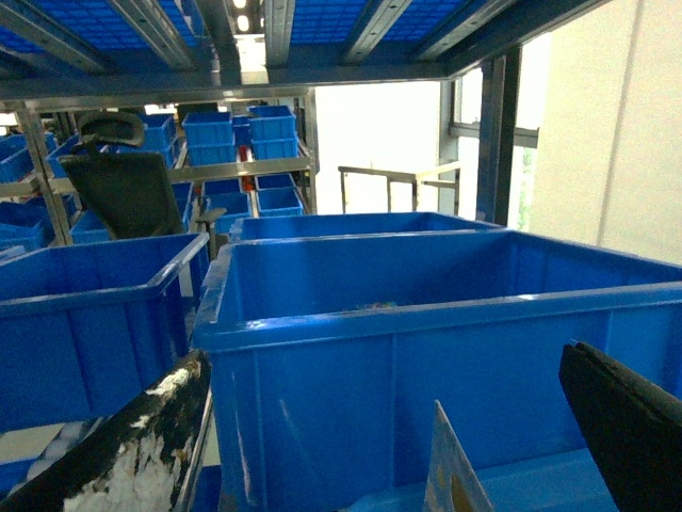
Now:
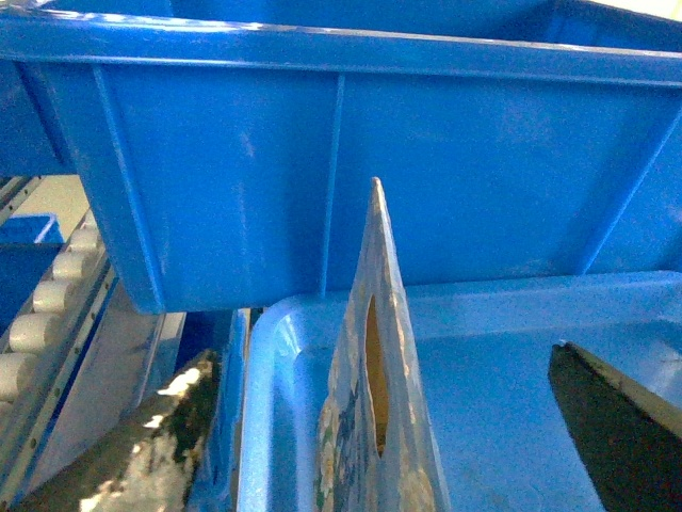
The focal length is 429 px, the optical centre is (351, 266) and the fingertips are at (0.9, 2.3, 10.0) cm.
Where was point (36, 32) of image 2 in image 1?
[230, 337]
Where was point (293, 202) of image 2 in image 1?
[366, 421]
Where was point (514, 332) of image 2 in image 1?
[567, 502]
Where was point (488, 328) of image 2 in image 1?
[542, 501]
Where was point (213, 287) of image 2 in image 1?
[306, 491]
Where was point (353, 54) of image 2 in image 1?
[401, 323]
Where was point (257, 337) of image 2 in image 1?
out of view
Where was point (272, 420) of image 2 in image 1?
out of view
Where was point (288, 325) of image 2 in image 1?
out of view
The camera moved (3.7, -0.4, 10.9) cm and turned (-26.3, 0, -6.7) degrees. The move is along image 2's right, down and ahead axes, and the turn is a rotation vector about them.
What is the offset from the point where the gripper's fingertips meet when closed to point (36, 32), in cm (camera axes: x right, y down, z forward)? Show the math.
Same point in image 1: (230, 337)
Lens distortion: small
With the camera's turn undone = (230, 337) rotated by (26.3, 0, 6.7) degrees = (230, 120)
Shift in x = 230 - 36 = 194 px
Pixels from centre = 230 - 351 = -121 px
Depth = (focal length × move right - pixels from centre × move ahead) / shift = (429 × 3.7 - (-121) × 10.9) / 194 = (1587.3 - (-1318.9)) / 194 = 2906.2 / 194 = 15.0 cm
Right of the camera = (x - centre x) × depth / focal length = (36 - 351) × 15.0 / 429 = -11.0 cm
Down from the camera = (y - centre y) × depth / focal length = (32 - 266) × 15.0 / 429 = -8.2 cm
Offset = (right, down, depth) - fingertips = (-11.0, -8.2, 15.0) - (0.9, 2.3, 10.0) = (-11.9, -10.5, 5.0) cm
Between the fingers? no
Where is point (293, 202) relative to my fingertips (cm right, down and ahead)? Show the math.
Same point in image 1: (366, 421)
Lens distortion: small
With the camera's turn undone = (366, 421) rotated by (26.3, 0, 6.7) degrees = (359, 219)
Shift in x = 359 - 293 = 66 px
Pixels from centre = 359 - 351 = 8 px
Depth = (focal length × move right - pixels from centre × move ahead) / shift = (429 × 3.7 - 8 × 10.9) / 66 = (1587.3 - 87.2) / 66 = 1500.1 / 66 = 22.7 cm
Right of the camera = (x - centre x) × depth / focal length = (293 - 351) × 22.7 / 429 = -3.1 cm
Down from the camera = (y - centre y) × depth / focal length = (202 - 266) × 22.7 / 429 = -3.4 cm
Offset = (right, down, depth) - fingertips = (-3.1, -3.4, 22.7) - (0.9, 2.3, 10.0) = (-4.0, -5.7, 12.7) cm
Between the fingers? no
